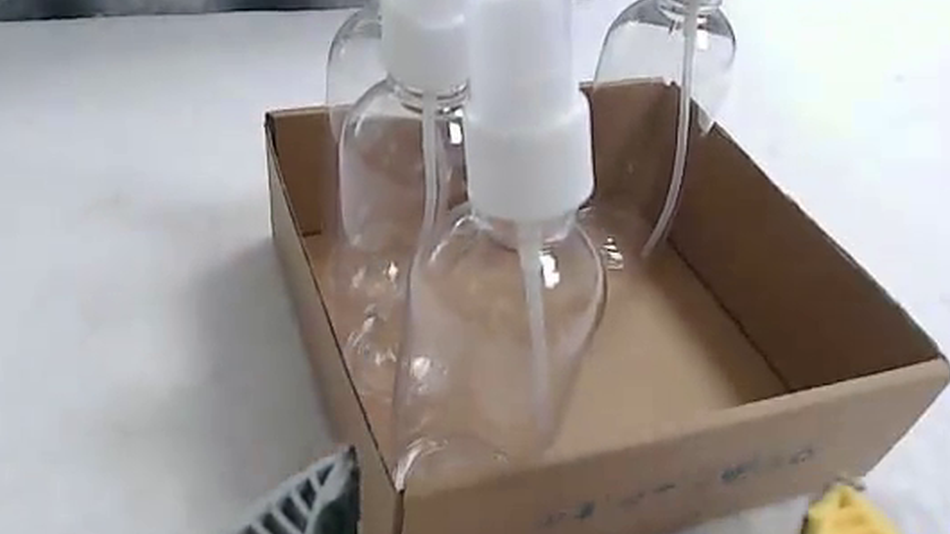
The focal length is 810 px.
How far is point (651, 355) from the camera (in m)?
0.274
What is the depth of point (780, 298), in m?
0.276
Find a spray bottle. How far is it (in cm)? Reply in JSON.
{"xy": [674, 38], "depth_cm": 25.3}
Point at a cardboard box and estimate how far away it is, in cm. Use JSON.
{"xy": [762, 371], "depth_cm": 27.3}
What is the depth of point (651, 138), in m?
0.289
